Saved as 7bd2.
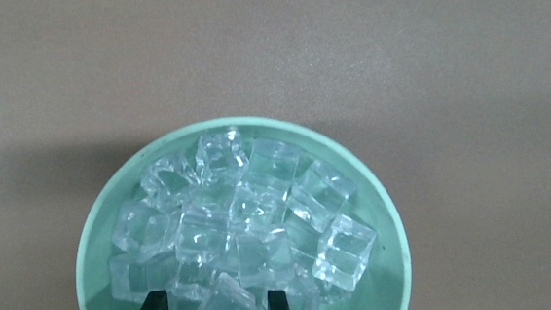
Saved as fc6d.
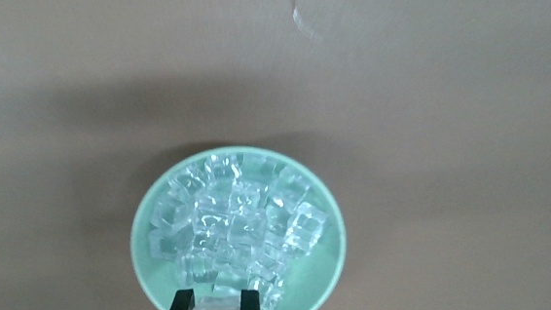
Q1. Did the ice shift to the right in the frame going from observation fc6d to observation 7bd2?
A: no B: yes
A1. B

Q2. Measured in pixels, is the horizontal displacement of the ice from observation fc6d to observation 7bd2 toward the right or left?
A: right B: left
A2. A

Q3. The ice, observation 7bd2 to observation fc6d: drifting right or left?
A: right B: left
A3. B

